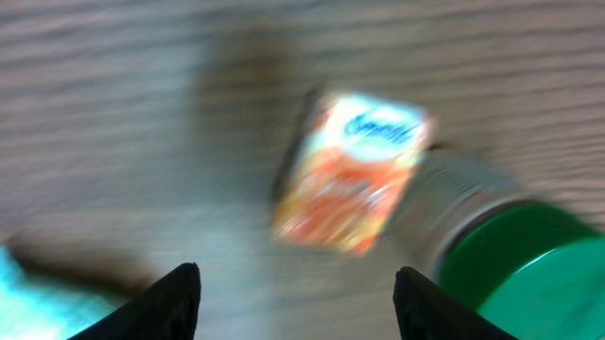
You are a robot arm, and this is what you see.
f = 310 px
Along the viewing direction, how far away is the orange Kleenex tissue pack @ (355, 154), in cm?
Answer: 13.1 cm
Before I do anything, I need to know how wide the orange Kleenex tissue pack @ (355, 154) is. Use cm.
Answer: 5.7 cm
